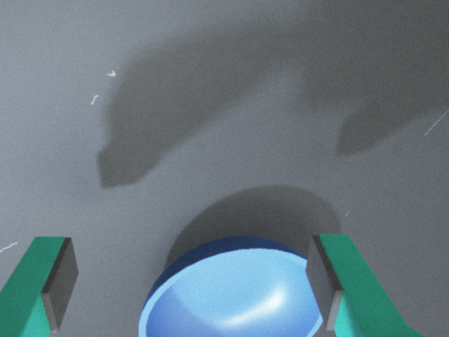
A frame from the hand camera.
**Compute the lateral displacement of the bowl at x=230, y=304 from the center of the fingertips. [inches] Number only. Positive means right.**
0.8

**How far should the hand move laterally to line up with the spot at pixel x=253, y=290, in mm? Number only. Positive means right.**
31

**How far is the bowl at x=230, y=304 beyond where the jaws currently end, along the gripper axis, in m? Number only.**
0.036

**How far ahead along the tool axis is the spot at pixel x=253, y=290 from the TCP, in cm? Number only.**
3.7

